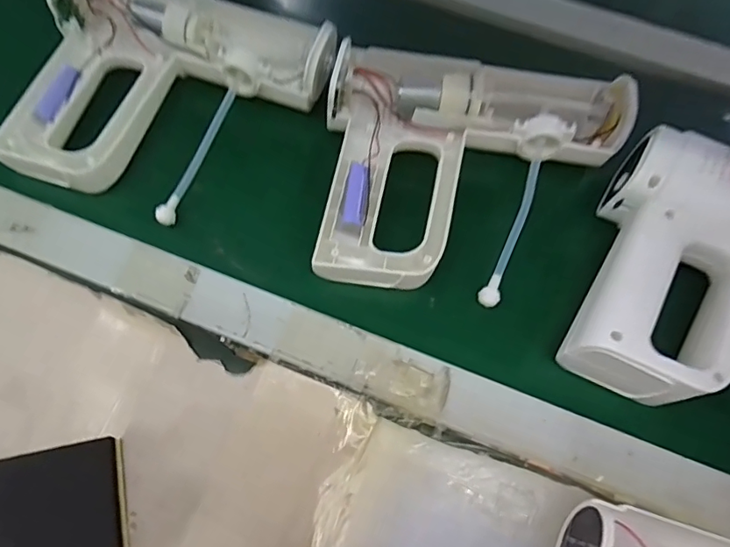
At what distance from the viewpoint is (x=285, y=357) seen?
34.1cm

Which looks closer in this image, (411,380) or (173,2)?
(411,380)

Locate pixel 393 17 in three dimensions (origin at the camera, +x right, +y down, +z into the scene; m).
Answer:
(0.022, -0.235, 0.519)

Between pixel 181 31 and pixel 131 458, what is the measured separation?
1.076 feet

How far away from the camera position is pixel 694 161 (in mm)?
373

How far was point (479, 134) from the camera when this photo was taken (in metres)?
0.401

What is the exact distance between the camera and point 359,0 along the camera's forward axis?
508 mm

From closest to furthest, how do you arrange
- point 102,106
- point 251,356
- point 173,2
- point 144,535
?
point 144,535, point 251,356, point 102,106, point 173,2

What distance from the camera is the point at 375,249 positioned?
1.183 feet

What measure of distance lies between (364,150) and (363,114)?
1.24 inches

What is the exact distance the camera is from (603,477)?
12.92 inches

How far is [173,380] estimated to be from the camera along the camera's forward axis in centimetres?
32.8

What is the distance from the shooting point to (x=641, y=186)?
375 millimetres

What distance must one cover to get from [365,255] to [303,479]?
0.154 metres

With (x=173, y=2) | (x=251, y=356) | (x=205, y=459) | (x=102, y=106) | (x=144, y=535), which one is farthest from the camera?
(x=173, y=2)

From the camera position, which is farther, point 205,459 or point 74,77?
point 74,77

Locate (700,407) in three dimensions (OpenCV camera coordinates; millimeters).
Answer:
(250, 104, 407)

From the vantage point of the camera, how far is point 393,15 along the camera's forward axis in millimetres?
518

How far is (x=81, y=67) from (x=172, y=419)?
0.281m

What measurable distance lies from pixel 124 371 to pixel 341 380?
148mm

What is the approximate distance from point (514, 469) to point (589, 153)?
23.5 cm

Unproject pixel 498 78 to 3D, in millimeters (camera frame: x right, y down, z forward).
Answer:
(98, -145, 426)

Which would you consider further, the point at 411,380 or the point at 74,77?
the point at 74,77
